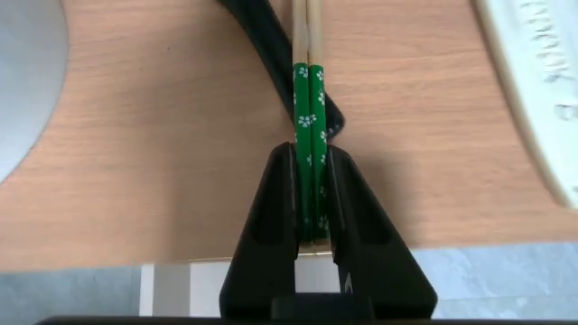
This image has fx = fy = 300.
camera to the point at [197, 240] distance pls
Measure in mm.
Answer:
approx. 145 mm
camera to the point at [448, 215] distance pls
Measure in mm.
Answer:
approx. 147 mm
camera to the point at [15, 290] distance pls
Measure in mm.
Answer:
approx. 888 mm
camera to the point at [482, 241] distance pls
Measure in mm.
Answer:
approx. 143 mm
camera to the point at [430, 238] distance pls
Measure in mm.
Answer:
approx. 144 mm
